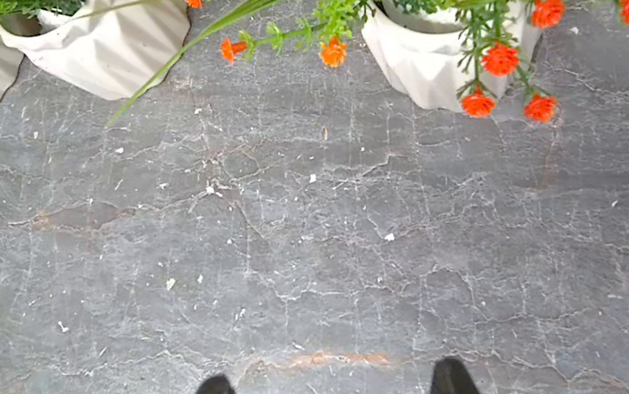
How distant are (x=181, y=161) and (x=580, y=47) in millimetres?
237

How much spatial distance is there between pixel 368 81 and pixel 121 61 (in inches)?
5.69

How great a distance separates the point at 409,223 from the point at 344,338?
6.5cm

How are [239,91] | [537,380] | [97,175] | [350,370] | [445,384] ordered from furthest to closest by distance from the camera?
[97,175]
[239,91]
[350,370]
[537,380]
[445,384]

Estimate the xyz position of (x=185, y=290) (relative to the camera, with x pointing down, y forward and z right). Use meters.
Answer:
(0.048, 0.325, -0.074)

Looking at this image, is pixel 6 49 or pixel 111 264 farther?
pixel 6 49

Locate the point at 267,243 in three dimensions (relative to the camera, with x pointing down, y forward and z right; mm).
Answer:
(22, 314, -27)

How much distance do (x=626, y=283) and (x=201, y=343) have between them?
21.8 cm

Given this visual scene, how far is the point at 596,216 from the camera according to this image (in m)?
0.265

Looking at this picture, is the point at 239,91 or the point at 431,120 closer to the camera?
the point at 431,120

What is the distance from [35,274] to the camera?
35.8cm

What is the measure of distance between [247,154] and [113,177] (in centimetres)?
9.3

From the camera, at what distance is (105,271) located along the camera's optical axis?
34.3 centimetres

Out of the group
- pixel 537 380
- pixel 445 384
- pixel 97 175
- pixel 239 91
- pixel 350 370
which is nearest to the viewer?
pixel 445 384

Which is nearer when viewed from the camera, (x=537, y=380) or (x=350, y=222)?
(x=537, y=380)

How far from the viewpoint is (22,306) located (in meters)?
0.357

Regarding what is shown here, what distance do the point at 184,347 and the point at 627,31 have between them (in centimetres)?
28.6

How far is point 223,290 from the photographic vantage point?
1.043ft

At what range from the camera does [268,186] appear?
1.046 feet

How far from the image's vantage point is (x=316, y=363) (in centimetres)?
29.7

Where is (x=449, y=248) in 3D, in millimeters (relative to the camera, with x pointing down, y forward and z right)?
(23, 284, 69)

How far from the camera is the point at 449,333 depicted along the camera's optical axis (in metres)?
0.279

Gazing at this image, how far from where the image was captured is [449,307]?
0.919 ft
